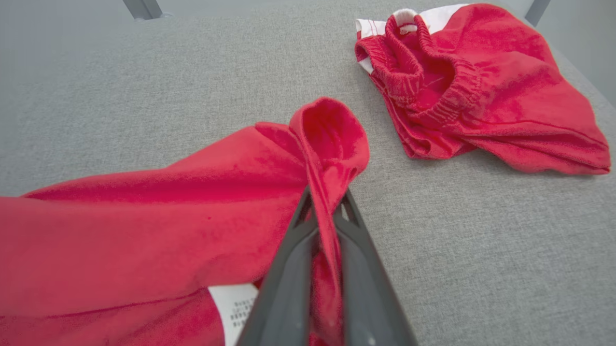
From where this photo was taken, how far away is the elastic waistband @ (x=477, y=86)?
It's 14.6 centimetres away.

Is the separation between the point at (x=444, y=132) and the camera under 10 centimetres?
nope

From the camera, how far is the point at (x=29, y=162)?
Maybe 20.5 centimetres.

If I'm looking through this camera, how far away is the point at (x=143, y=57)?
26.9 centimetres or so.

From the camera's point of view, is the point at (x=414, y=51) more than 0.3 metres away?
nope

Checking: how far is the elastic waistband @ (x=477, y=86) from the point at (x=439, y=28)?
About 10.6 centimetres.

